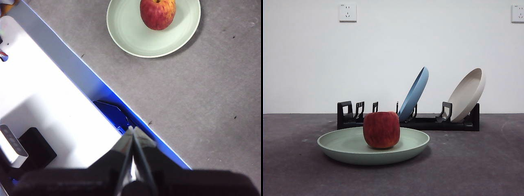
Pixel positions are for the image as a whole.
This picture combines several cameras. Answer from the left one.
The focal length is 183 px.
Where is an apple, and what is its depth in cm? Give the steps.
Pixel: (157, 13)
Opposite edges: (140, 15), (174, 15)
Size in the image = 174 - 140 = 34 px
Real size ≈ 6.9 cm
Distance = focal length · real size / size in the image = 183 · 6.9 / 34 = 37.1 cm
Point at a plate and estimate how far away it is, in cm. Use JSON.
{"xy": [130, 34], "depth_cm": 42.1}
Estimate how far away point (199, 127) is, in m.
0.362
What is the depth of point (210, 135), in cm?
35.7
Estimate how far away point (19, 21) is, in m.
0.484
